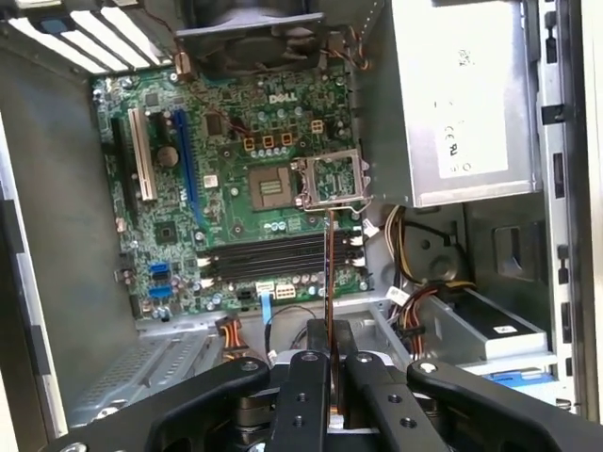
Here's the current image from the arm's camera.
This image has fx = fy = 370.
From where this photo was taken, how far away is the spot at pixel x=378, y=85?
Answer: 10.9 in.
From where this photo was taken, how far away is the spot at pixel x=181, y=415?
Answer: 3.4 in.
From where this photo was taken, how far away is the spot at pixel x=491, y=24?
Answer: 8.6 in.
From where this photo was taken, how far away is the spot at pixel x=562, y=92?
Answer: 8.4 in.
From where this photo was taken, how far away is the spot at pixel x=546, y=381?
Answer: 9.2 in.
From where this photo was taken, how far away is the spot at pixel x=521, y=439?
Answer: 3.2 in.
